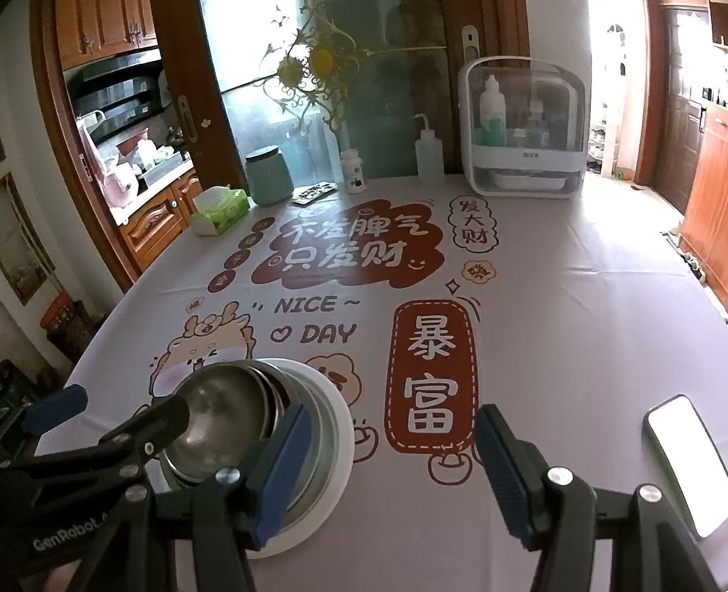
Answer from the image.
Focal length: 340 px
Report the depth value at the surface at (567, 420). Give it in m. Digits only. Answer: 0.263
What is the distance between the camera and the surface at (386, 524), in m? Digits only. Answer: 0.230
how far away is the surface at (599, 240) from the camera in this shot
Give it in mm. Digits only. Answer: 474
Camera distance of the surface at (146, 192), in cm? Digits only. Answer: 142.3
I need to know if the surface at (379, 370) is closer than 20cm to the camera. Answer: No
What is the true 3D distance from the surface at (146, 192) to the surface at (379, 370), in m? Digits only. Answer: 1.709
